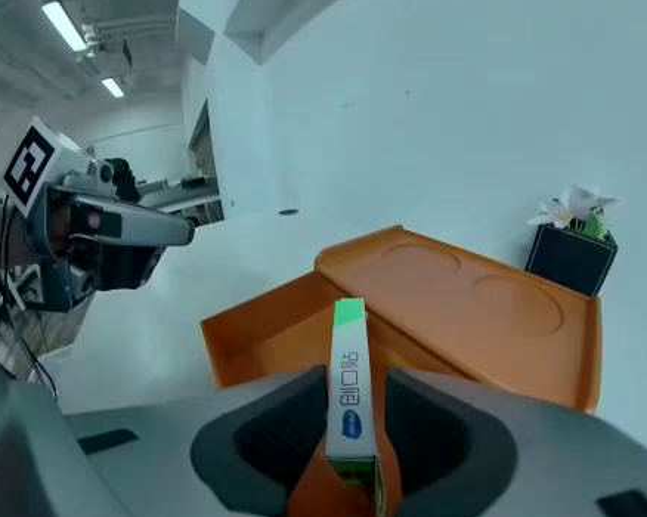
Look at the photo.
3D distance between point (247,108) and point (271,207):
0.492 m
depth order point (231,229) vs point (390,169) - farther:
point (231,229)
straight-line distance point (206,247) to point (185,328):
0.316 m
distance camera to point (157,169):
4.420 m
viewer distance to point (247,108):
0.904 m
